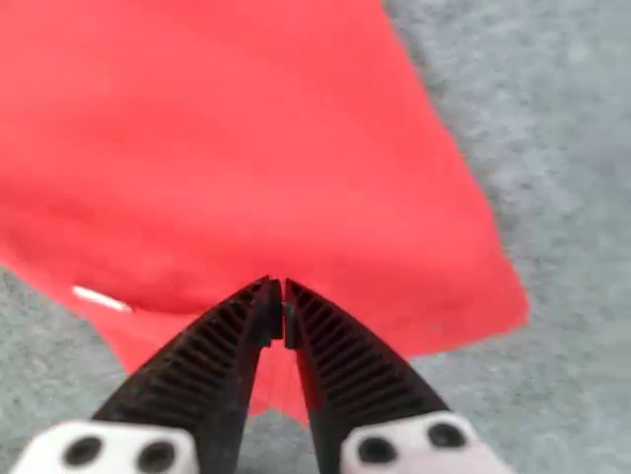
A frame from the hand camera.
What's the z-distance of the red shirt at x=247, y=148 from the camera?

16.4 centimeters

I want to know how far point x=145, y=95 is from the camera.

15.6 centimeters

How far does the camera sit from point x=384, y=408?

8.6 centimeters

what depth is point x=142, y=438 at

7.4 centimeters

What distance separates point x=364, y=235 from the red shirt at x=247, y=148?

5.5 centimeters

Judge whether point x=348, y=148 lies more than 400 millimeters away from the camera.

no

